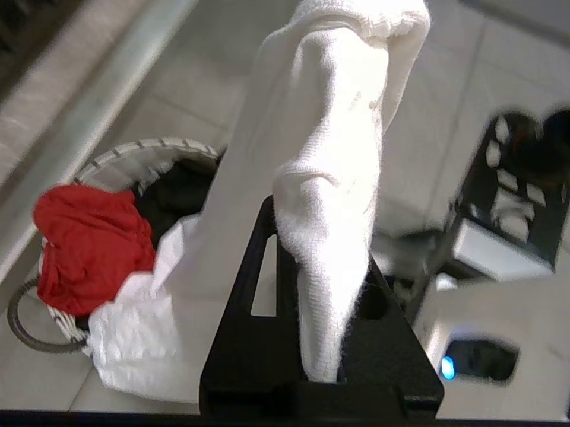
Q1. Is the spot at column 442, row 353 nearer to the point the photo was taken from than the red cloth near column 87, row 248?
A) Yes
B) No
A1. A) Yes

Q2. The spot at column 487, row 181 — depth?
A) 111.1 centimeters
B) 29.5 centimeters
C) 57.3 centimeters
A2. C) 57.3 centimeters

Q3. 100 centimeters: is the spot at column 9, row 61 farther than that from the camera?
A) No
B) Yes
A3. A) No

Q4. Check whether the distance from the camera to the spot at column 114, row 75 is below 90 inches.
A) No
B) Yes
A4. B) Yes

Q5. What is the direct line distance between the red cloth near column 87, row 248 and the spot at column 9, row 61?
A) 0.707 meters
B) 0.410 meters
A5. B) 0.410 meters

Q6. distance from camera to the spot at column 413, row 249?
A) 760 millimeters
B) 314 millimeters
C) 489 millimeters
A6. A) 760 millimeters

